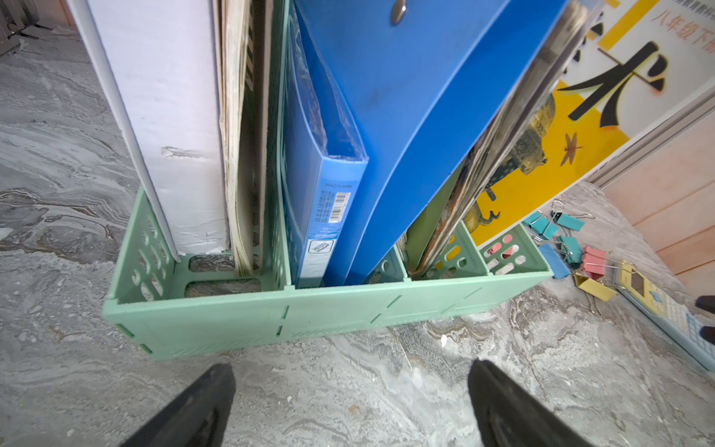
Pick the farther one: the point at (632, 273) or the point at (571, 158).
(a) the point at (571, 158)
(b) the point at (632, 273)
-> b
So is the point at (292, 314) further from the camera than 10 centimetres, would you say?
(a) Yes
(b) No
-> a
Give the depth of the point at (515, 408) relative to the camera.
(a) 6.7 centimetres
(b) 10.0 centimetres
(c) 14.8 centimetres
(d) 21.9 centimetres
-> a
The point at (648, 18) vs the point at (439, 44): is the first one farther from the camera?
(a) No
(b) Yes
-> b
For this image, determine the depth of the point at (118, 68).
(a) 10.2 centimetres
(b) 16.7 centimetres
(c) 27.4 centimetres
-> a
Say how far the point at (632, 273) is from the point at (515, 408).
(a) 56.1 centimetres
(b) 33.0 centimetres
(c) 95.5 centimetres
-> a
Quick check: how far is the point at (648, 18) from the point at (439, 44)?
(a) 14.2 centimetres
(b) 20.9 centimetres
(c) 45.2 centimetres
(d) 30.7 centimetres
-> b
